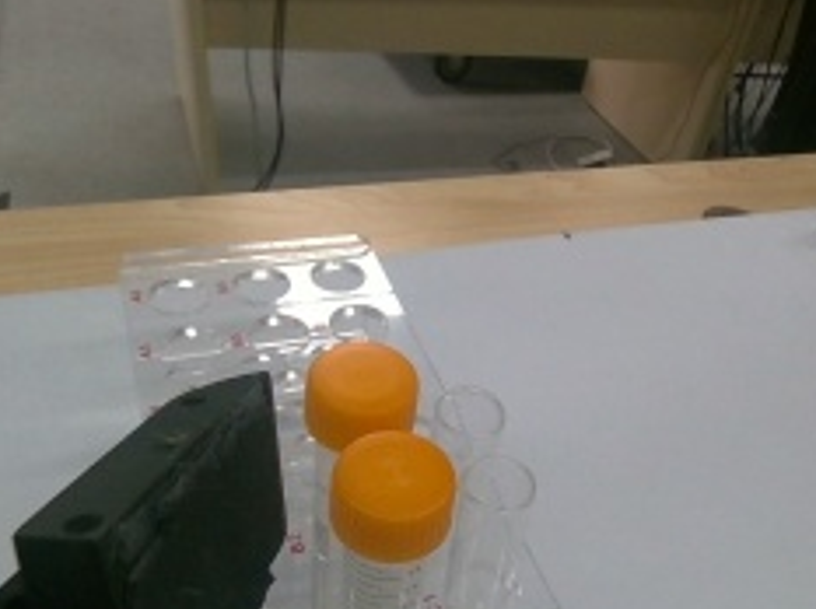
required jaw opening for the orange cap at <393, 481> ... 2.0 centimeters
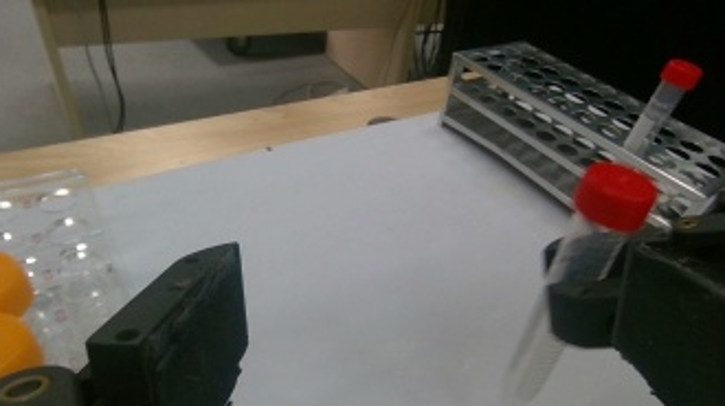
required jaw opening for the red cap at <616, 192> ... 2.0 centimeters
